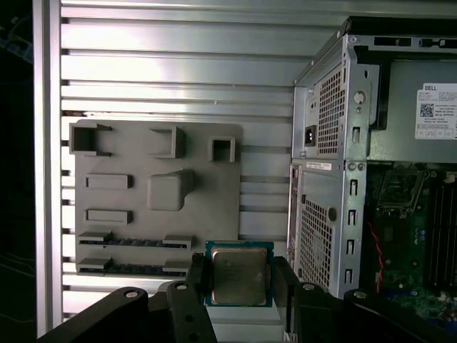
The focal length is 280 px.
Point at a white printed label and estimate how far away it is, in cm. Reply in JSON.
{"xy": [435, 110], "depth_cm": 21.5}
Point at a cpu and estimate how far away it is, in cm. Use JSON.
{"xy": [238, 274], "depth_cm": 15.1}
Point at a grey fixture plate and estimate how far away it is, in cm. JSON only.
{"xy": [158, 186], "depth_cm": 23.2}
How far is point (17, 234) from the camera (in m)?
1.25
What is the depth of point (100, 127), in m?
0.34
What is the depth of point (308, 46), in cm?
36.4
